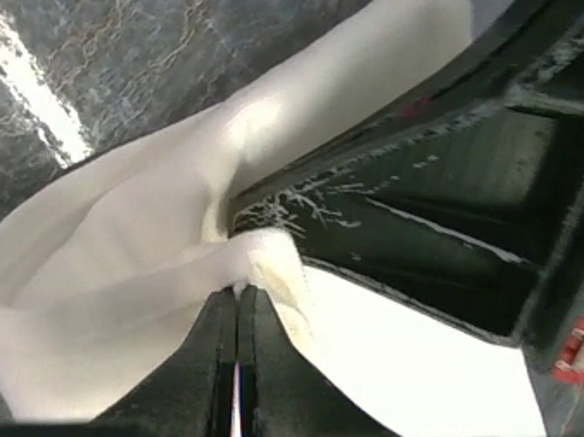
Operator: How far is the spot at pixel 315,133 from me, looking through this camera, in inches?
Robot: 8
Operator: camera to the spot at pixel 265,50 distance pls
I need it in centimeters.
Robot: 19
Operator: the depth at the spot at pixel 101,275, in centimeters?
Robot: 17
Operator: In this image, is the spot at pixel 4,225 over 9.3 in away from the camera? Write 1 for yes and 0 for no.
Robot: 0
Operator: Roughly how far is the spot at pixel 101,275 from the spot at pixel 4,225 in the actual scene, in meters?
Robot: 0.03
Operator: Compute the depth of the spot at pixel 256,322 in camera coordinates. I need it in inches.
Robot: 5
